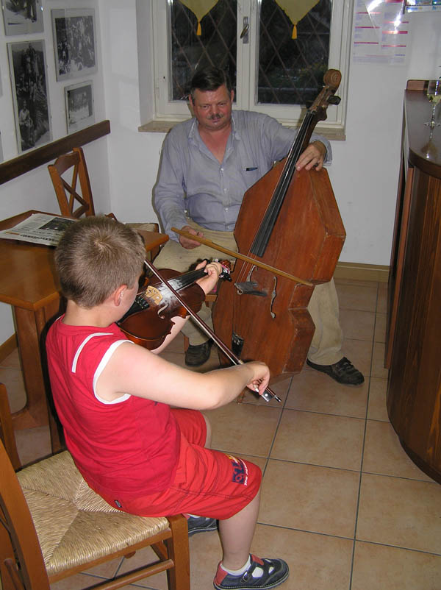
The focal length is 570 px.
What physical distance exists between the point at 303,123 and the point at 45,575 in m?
1.55

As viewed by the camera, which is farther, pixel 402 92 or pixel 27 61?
pixel 402 92

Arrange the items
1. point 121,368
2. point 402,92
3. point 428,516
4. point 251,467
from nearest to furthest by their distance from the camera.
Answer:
point 121,368 < point 251,467 < point 428,516 < point 402,92

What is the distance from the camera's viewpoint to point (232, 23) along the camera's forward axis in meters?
3.44

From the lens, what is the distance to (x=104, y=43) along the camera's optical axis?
3391mm

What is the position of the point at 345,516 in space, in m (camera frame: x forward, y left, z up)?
(1.86, -0.41, -0.72)

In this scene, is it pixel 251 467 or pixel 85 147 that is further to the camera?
pixel 85 147

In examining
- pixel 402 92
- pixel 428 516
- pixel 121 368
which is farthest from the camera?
pixel 402 92

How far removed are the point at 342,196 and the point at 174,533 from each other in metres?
2.62

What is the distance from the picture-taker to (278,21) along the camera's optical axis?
133 inches

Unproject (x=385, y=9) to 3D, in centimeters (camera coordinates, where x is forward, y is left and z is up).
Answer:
(306, -88, 153)

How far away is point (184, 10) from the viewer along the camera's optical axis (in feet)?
11.3

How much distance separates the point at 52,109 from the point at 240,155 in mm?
1086

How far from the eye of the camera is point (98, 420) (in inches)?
45.3

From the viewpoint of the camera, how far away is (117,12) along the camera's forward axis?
10.9ft

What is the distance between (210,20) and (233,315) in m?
2.16

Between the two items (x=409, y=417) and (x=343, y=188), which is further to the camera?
(x=343, y=188)

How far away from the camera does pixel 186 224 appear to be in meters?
2.48

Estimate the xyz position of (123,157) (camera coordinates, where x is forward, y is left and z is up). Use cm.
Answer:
(367, 62, 88)

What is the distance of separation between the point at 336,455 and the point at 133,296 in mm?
1275

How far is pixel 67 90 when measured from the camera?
3.06 m

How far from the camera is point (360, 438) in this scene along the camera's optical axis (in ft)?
7.26

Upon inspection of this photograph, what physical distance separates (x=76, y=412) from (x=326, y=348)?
1.56m
